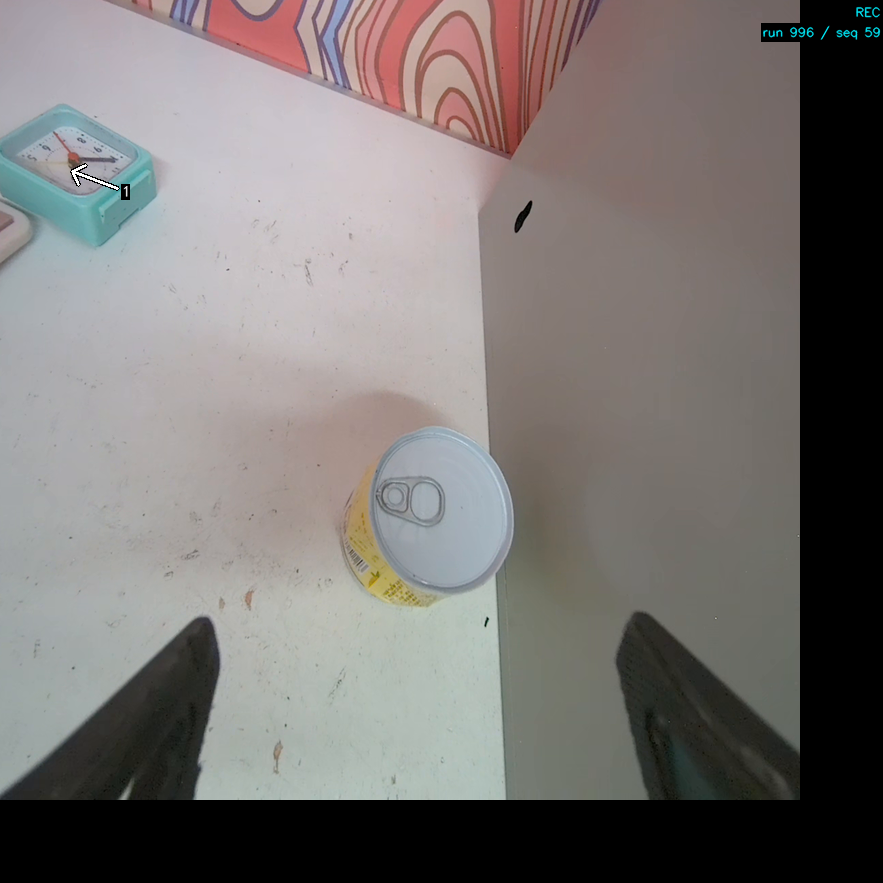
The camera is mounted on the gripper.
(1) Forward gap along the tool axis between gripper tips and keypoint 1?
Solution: 231 mm.
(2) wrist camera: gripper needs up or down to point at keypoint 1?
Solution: Up.
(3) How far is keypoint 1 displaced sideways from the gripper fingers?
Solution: 198 mm to the left.
